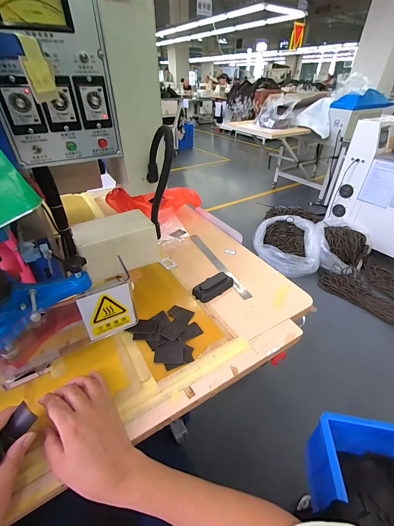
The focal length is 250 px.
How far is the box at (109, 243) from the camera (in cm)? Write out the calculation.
Edge pixels: (79, 255), (154, 227)
Real size ≈ 17.4 cm
Apparent size = √((154 − 79)² + (255 − 227)²) = 80 px
Distance = focal length × real size ÷ apparent size = 250 × 17.4 ÷ 80 = 54.4 cm
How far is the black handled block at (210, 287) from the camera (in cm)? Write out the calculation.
Edge pixels: (195, 299), (229, 276)
Real size ≈ 10.1 cm
Apparent size = √((229 − 195)² + (299 − 276)²) = 41 px
Distance = focal length × real size ÷ apparent size = 250 × 10.1 ÷ 41 = 61.6 cm
